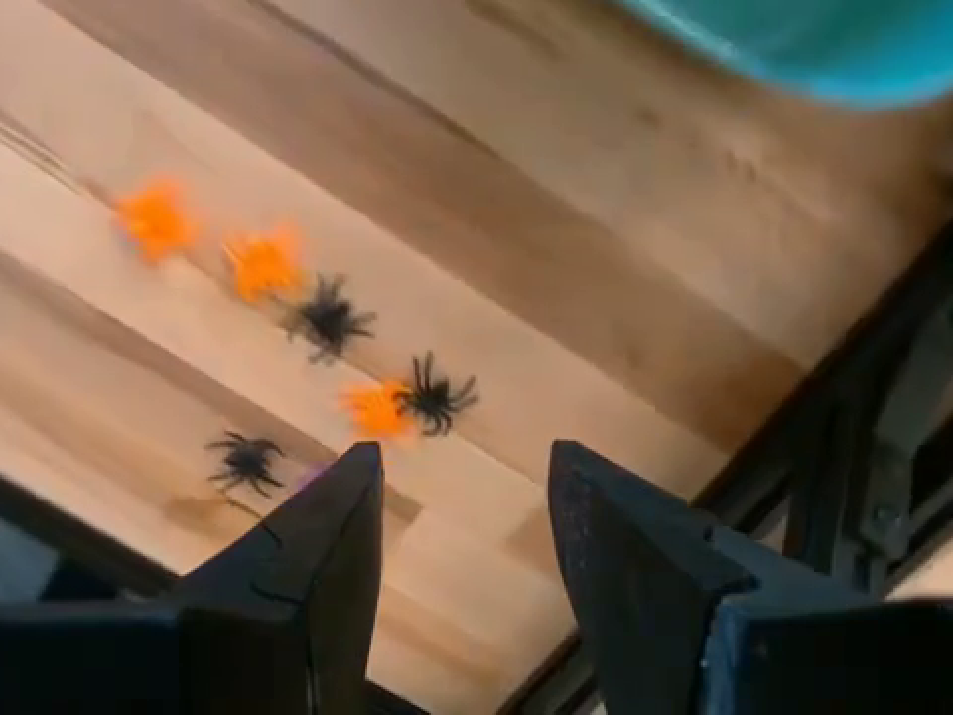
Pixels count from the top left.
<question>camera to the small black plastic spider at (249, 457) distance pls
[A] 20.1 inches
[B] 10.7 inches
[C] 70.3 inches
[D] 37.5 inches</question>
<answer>B</answer>
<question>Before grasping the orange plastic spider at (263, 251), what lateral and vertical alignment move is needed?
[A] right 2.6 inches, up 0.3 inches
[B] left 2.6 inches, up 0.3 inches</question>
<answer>B</answer>
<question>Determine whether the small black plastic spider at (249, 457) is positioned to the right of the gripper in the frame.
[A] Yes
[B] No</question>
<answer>B</answer>
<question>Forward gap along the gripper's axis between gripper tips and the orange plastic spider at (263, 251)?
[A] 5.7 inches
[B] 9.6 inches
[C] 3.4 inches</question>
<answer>A</answer>
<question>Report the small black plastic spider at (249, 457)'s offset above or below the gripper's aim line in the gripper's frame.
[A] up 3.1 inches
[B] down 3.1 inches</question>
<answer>B</answer>
